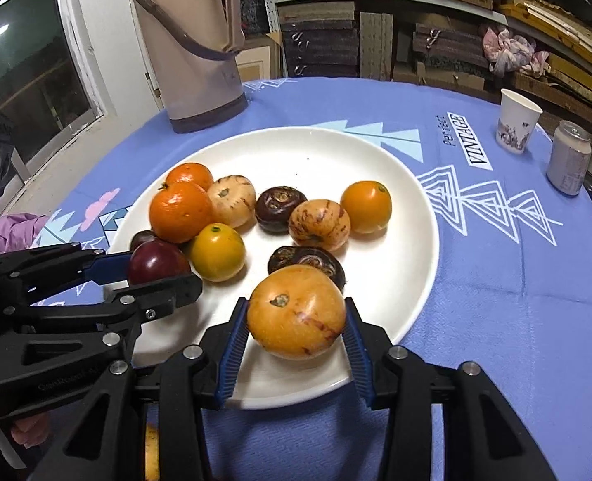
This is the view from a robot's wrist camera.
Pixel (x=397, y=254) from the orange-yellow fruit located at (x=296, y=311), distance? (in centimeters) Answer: 9.8cm.
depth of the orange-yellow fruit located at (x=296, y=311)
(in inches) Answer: 3.8in.
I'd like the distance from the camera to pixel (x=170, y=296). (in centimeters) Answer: 11.3cm.
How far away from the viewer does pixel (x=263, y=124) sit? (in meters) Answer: 0.360m.
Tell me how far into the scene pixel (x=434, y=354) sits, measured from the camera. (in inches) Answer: 5.1in.
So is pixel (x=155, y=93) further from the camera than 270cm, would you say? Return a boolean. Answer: False
